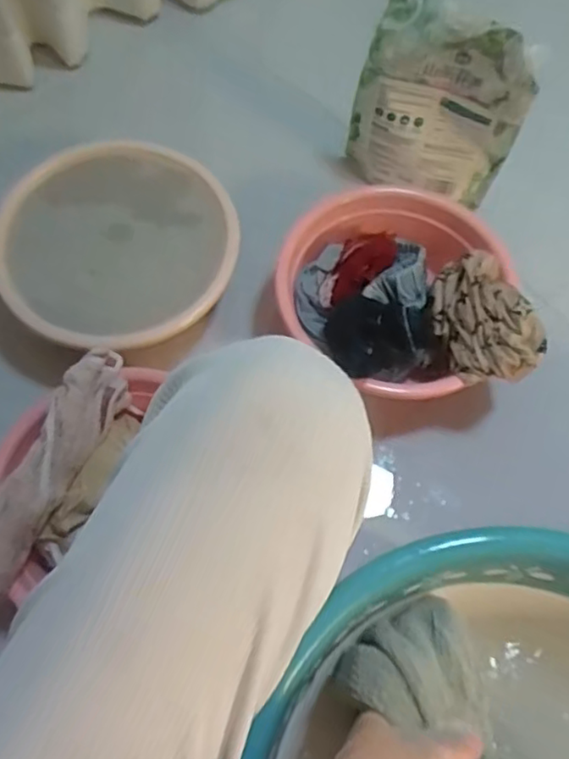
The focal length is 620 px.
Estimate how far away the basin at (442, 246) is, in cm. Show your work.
Opposite edges: (274, 283), (519, 283)
Physical span: about 31.9 cm
Span in the image = 519 - 274 = 245 px
Depth = focal length * physical span / span in the image = 620 * 31.9 / 245 = 80.7 cm
